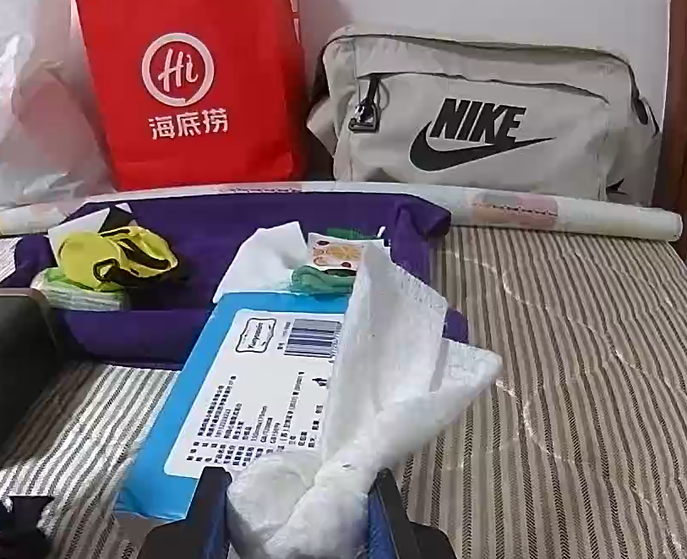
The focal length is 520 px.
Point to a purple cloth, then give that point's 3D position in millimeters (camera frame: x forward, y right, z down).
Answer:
[203, 249], at (468, -128, -29)

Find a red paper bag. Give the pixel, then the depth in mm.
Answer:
(194, 89), 529 mm

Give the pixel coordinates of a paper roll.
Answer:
[566, 216]

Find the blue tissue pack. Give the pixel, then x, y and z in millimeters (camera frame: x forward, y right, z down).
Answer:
(220, 402), at (218, -54, 53)

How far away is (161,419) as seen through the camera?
0.212 m

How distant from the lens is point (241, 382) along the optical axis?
0.228 m

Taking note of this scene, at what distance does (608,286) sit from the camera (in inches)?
15.97

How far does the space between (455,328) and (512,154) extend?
26.6 centimetres

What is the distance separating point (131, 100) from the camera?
1.775ft

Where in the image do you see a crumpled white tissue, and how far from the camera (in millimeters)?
[372, 368], 136 millimeters

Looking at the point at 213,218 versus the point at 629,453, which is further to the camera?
the point at 213,218

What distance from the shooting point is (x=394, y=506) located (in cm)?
9.7

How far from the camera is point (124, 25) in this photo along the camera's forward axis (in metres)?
0.494

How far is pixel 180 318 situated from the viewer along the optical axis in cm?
31.7

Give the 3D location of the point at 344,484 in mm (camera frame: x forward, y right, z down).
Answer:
(109, 1, 45)

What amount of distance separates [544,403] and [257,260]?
21.2 cm

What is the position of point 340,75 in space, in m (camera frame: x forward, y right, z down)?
(0.530, 0.000, -0.220)

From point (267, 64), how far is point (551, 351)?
1.289 ft

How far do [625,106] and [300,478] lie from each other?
0.534m

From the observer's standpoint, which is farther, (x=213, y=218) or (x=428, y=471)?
(x=213, y=218)

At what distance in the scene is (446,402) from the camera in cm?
13.1

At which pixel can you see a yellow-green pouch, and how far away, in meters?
(110, 258), 0.337 meters

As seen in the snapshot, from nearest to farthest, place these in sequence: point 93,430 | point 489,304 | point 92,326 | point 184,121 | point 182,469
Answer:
1. point 182,469
2. point 93,430
3. point 92,326
4. point 489,304
5. point 184,121
